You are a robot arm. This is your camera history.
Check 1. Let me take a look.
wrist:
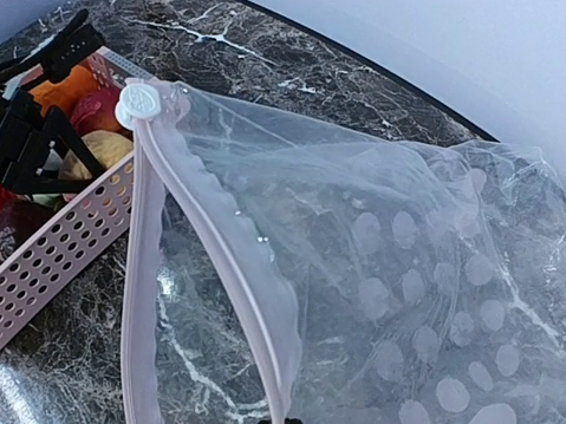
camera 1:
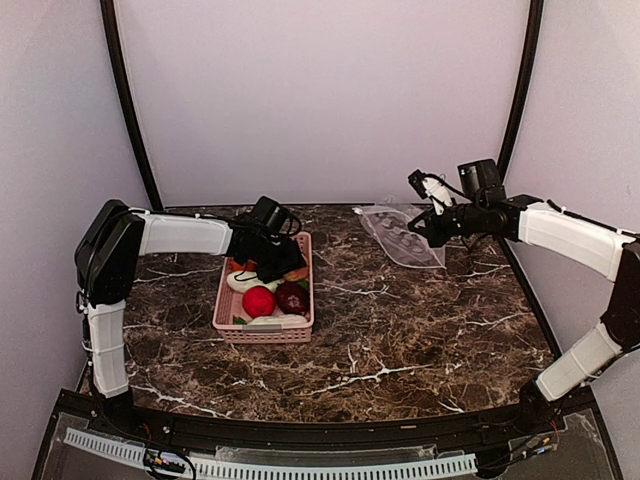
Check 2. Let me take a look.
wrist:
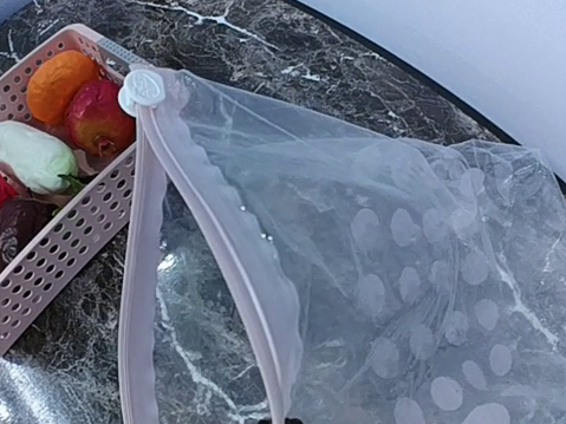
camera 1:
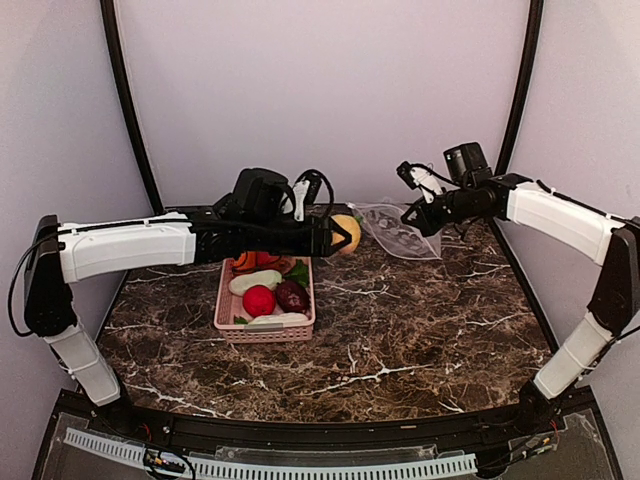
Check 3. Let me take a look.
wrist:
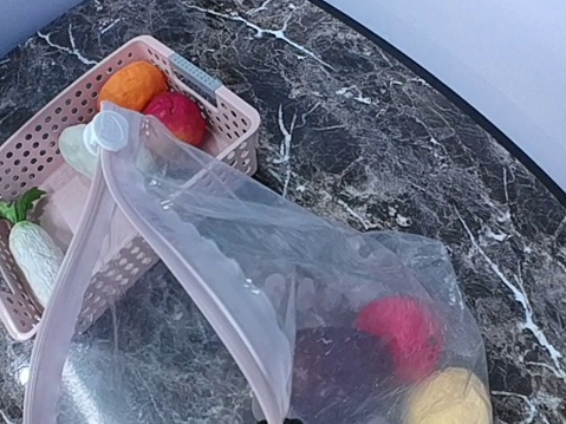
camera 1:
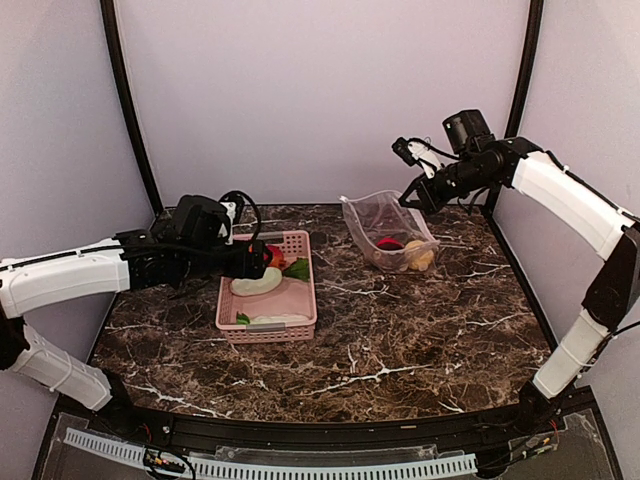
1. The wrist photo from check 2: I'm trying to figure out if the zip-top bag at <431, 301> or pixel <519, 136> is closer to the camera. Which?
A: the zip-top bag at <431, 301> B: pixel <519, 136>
A: the zip-top bag at <431, 301>
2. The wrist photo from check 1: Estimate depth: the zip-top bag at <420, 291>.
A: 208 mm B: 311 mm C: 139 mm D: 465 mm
B: 311 mm
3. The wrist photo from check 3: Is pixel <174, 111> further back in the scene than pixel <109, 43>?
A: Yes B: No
B: No
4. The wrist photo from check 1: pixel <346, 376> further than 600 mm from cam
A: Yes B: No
B: No
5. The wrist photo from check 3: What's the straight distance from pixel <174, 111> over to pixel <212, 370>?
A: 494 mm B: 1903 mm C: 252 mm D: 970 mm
C: 252 mm
